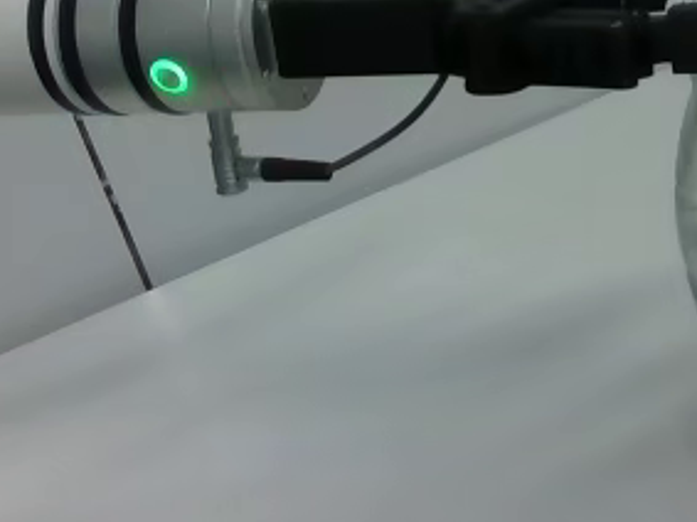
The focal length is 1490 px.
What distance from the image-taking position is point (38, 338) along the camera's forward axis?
0.912 metres

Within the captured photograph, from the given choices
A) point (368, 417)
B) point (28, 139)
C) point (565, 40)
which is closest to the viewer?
point (565, 40)

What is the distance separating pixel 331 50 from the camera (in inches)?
17.70

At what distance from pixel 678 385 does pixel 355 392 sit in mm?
157

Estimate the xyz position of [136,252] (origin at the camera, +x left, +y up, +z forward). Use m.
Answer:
(0.128, 0.006, 0.919)

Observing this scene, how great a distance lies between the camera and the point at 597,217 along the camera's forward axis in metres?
0.777

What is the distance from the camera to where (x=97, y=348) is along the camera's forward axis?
84.6cm

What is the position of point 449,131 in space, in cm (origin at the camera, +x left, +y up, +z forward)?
(-6.4, 8.3, 94.9)

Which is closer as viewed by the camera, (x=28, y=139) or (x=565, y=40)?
(x=565, y=40)

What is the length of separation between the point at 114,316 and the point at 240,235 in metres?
0.096

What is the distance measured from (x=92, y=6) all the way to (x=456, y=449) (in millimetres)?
238

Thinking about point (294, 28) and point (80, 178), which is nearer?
point (294, 28)

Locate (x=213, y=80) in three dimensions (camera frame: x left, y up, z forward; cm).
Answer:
(4.2, 5.7, 46.7)

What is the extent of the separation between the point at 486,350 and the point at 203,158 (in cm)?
29.6

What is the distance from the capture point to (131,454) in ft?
2.314

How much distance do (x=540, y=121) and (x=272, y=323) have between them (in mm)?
264

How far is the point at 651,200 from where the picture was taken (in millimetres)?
774

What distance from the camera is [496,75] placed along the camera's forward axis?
41.9 centimetres

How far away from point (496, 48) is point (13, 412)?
0.463m

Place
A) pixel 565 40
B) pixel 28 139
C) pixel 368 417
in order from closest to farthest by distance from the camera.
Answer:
1. pixel 565 40
2. pixel 368 417
3. pixel 28 139

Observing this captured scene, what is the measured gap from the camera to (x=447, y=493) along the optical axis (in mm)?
576

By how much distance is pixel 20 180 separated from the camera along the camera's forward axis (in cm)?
88.4

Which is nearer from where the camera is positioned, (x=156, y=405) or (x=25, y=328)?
(x=156, y=405)
